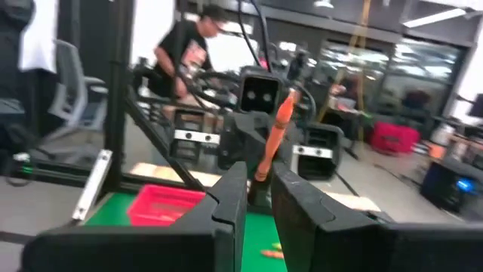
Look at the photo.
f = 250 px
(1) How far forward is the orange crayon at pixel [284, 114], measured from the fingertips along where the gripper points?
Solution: About 5.1 cm.
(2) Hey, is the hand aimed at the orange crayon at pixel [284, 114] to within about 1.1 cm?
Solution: Nope.
